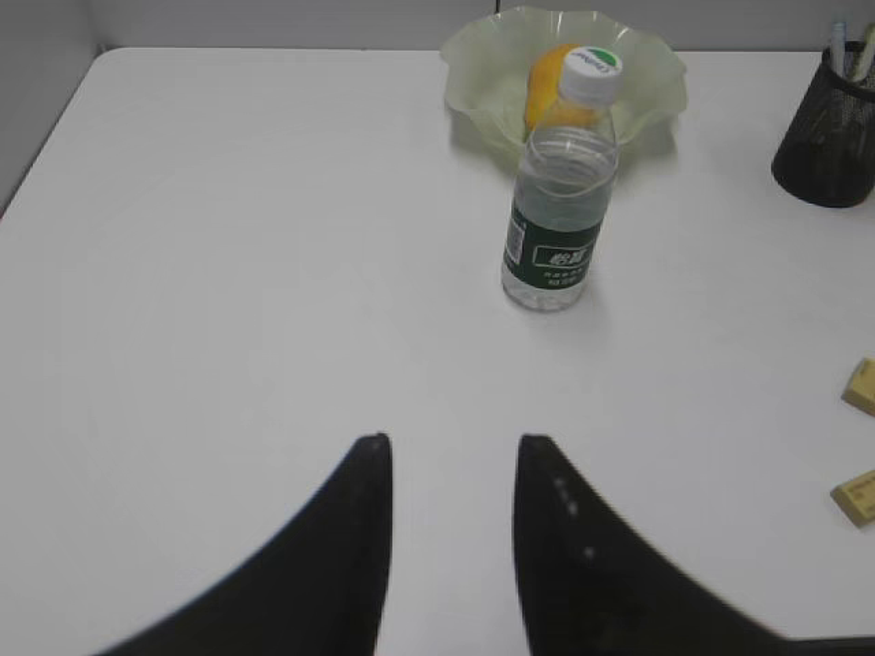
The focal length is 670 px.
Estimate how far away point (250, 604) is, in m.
0.07
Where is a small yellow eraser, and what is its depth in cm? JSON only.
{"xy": [855, 495], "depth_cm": 36.3}
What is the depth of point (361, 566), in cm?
8.6
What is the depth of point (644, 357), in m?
0.43
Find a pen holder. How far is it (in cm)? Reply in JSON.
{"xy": [825, 160], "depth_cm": 52.3}
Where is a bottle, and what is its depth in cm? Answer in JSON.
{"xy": [563, 187], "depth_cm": 37.9}
